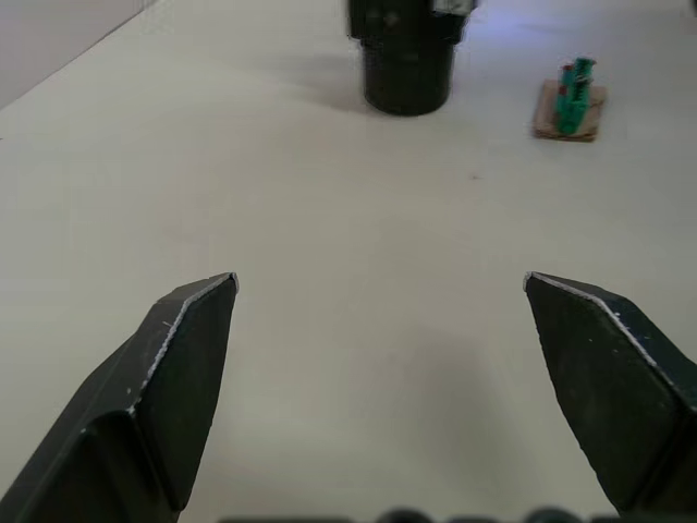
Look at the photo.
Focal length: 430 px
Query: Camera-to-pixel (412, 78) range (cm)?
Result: Roughly 20.8 centimetres
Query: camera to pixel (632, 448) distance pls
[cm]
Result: Roughly 6.5 centimetres
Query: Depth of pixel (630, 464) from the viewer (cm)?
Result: Roughly 6.6 centimetres
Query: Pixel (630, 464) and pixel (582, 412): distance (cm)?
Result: Roughly 1.2 centimetres
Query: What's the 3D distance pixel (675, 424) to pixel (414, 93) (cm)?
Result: Roughly 18.6 centimetres
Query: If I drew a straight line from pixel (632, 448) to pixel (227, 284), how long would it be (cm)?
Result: Roughly 7.9 centimetres
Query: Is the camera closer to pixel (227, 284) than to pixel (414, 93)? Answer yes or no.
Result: Yes
